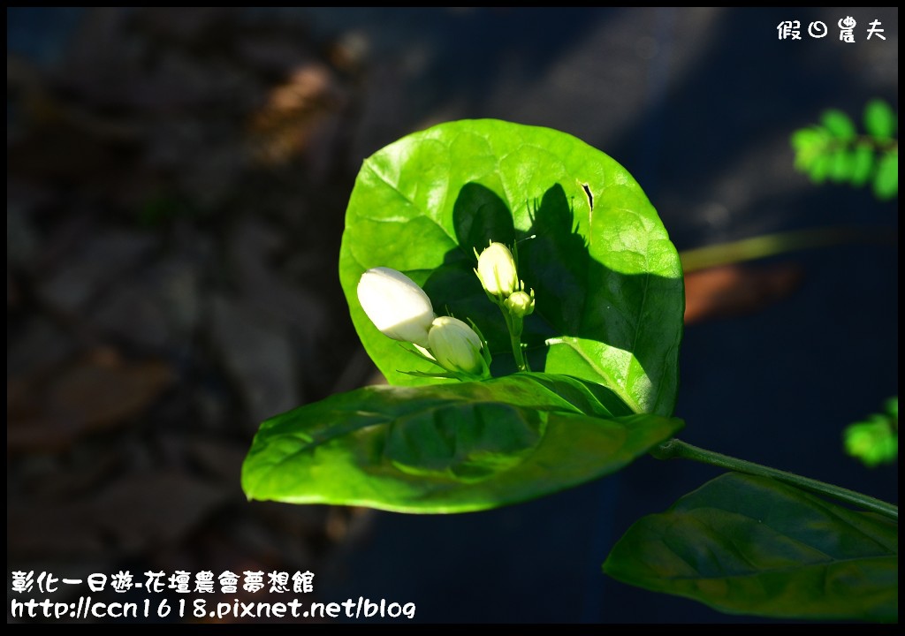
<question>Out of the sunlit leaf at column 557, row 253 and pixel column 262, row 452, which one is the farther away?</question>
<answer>The more distant is the sunlit leaf at column 557, row 253.</answer>
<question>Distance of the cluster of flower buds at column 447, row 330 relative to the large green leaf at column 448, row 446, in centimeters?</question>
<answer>Roughly 3.1 cm in a straight line.</answer>
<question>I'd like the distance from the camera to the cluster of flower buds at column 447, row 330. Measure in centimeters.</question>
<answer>21.7 cm from the camera.</answer>
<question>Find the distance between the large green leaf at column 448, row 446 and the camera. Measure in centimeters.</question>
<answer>19.2 cm from the camera.</answer>
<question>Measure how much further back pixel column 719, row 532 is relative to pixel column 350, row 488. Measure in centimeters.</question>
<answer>3.1 cm more distance.</answer>
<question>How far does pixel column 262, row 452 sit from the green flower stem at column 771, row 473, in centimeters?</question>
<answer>The distance is about 8.2 cm.</answer>
